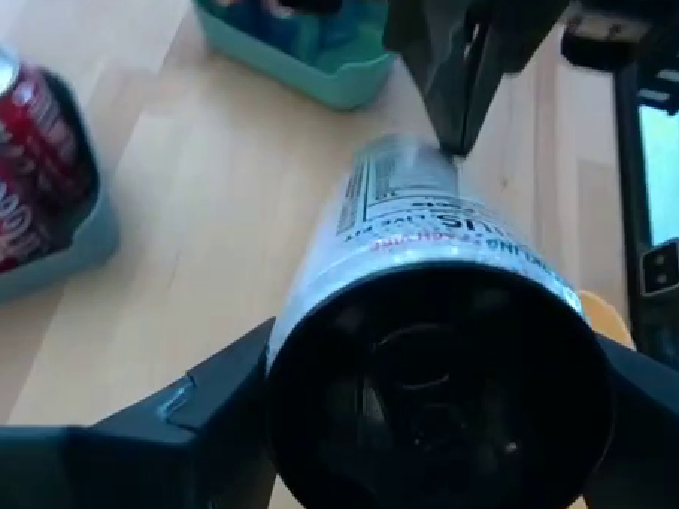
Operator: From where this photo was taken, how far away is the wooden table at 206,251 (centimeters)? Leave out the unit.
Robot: 40.3
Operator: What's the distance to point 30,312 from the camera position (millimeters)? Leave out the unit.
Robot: 368
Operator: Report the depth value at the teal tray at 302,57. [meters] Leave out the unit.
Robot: 0.454
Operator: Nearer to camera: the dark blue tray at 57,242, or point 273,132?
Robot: dark blue tray at 57,242
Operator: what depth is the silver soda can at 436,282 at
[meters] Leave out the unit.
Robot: 0.081
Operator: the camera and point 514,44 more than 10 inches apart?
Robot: No
